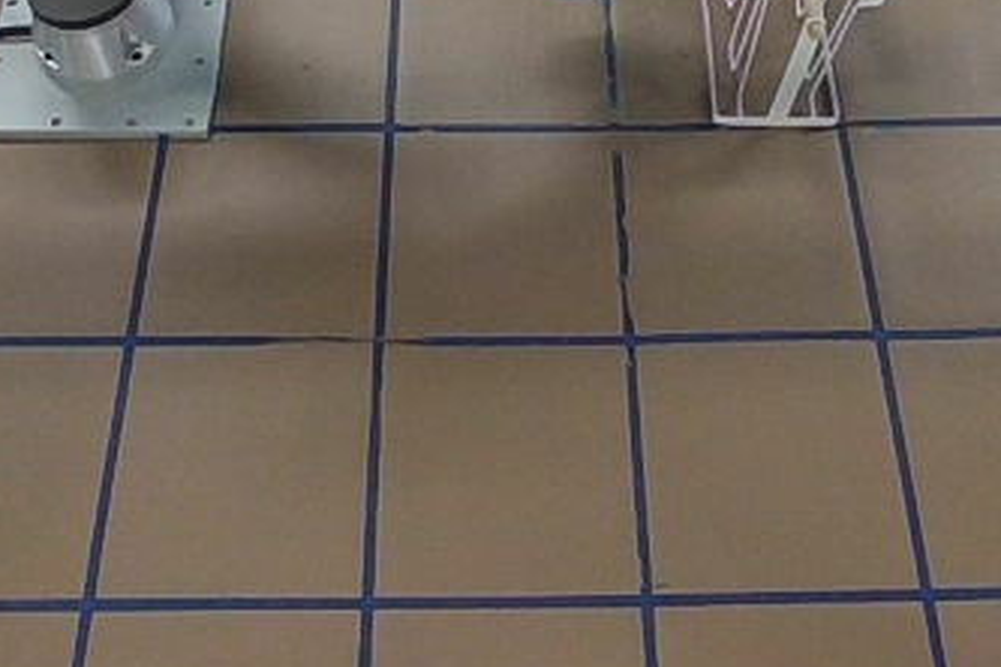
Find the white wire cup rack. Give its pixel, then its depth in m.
(768, 61), 1.212 m
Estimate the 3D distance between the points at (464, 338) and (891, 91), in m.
0.535
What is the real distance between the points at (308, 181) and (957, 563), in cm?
70.5
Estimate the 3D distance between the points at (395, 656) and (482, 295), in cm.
33.4
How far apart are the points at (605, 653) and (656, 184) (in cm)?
45.6
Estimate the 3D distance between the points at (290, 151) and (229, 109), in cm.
8.7
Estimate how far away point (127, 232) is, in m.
1.122
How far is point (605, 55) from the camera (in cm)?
122.5
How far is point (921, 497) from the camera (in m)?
0.982
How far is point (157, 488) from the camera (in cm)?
99.5
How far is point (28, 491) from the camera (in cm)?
99.3
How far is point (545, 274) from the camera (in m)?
1.097
